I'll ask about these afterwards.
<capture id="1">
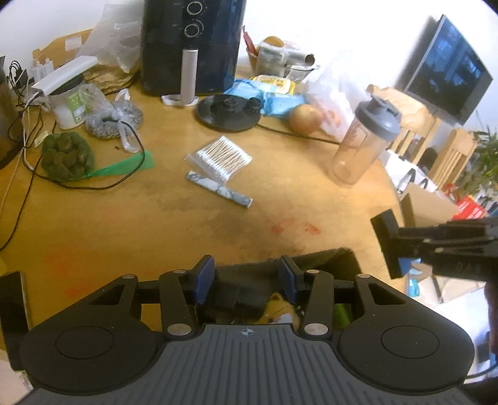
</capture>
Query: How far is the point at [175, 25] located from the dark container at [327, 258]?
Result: 53.2 cm.
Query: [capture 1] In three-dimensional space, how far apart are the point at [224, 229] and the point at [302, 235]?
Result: 12.9 cm.
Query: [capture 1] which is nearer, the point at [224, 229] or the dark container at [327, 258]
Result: The dark container at [327, 258].
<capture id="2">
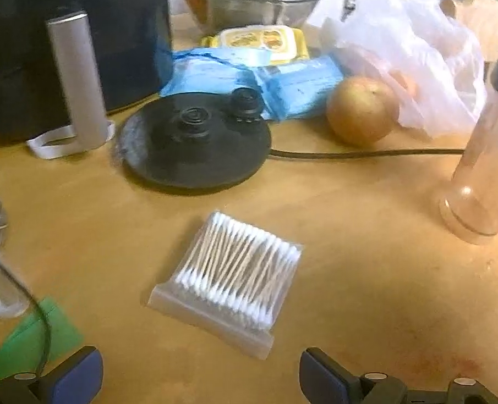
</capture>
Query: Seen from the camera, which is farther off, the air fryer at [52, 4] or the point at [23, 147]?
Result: The point at [23, 147].
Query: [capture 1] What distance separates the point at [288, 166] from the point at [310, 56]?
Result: 29.1 cm.
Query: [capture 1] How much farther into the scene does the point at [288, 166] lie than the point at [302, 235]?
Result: 8.6 cm.
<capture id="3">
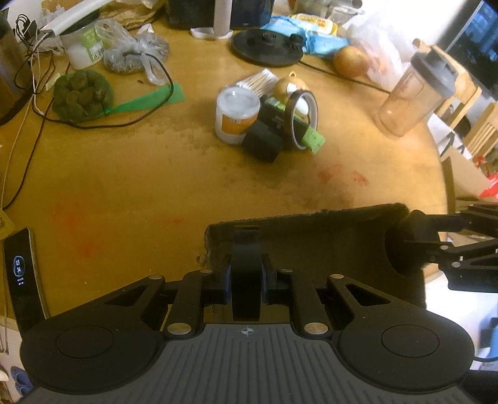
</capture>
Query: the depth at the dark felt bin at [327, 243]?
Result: 27.2 cm.
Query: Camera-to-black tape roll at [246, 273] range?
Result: 11.0 cm.
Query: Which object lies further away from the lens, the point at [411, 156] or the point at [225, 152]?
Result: The point at [411, 156].
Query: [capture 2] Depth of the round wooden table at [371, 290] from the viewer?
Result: 31.9 cm.
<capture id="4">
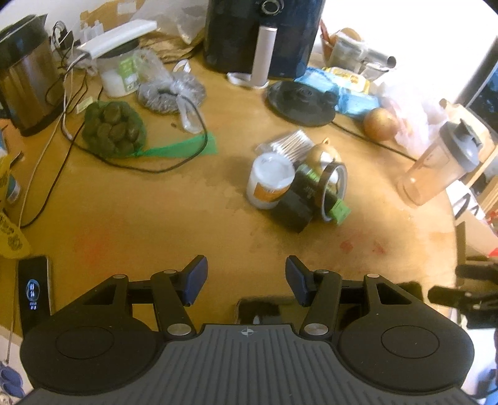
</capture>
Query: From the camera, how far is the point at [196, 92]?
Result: 39.4 cm.
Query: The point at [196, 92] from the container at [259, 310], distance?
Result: 38.6 cm.
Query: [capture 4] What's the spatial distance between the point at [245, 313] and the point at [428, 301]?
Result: 34.4 cm.
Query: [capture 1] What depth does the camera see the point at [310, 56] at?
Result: 46.0 cm.
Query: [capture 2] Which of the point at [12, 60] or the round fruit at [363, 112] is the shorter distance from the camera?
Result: The point at [12, 60].
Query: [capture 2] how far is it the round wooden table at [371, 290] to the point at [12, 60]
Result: 38.4 cm.
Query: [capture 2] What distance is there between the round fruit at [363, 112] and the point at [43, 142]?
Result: 33.2 cm.
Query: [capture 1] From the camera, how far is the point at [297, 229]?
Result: 38.0 cm.
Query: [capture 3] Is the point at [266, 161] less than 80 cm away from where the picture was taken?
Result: Yes.
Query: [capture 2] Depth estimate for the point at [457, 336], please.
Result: 29.8 cm.
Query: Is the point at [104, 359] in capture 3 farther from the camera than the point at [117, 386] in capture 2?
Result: No.
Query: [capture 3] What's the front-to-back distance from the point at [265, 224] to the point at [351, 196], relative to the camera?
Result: 9.7 cm.
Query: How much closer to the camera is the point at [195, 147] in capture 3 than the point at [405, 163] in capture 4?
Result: 13.0 cm.
